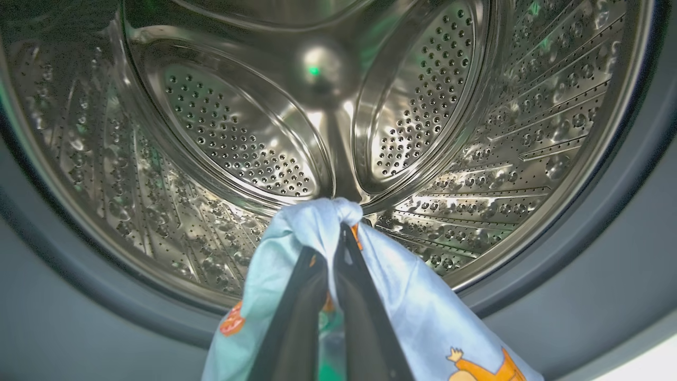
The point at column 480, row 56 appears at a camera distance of 37 centimetres.
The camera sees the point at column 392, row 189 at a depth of 45 centimetres.
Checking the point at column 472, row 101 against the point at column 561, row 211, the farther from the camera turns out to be the point at column 472, row 101.
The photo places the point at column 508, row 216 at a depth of 29 centimetres.
